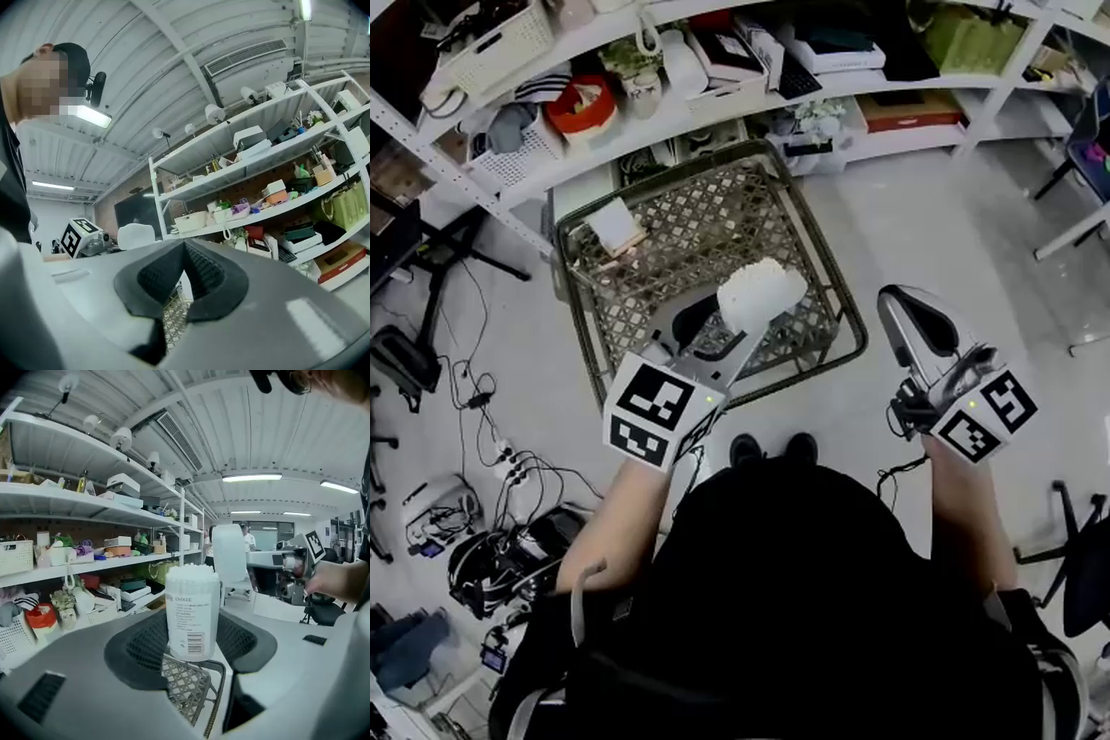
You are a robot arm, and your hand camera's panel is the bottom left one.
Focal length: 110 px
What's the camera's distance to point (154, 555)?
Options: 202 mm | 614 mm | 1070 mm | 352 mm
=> 1070 mm
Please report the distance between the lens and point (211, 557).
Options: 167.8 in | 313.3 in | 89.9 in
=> 89.9 in
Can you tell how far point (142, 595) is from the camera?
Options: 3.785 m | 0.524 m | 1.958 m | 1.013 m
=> 1.013 m
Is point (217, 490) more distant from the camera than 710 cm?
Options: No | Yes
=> No
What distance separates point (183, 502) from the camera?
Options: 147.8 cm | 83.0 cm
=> 147.8 cm
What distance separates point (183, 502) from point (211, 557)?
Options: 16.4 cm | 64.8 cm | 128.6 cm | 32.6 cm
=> 128.6 cm
